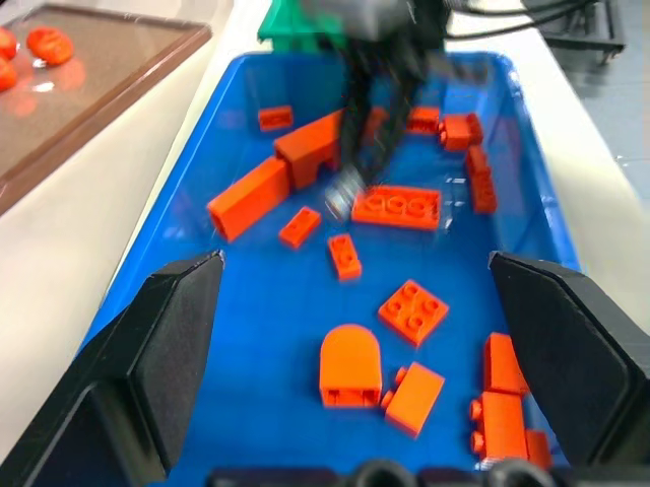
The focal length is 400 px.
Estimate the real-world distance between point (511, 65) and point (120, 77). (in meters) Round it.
roughly 0.40 m
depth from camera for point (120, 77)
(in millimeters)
Its depth is about 445 mm.
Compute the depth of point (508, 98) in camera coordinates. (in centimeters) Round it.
29 cm, roughly.
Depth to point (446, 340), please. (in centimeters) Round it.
About 22 cm.
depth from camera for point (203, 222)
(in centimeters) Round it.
About 28 cm.
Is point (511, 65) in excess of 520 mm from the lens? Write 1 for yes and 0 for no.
0
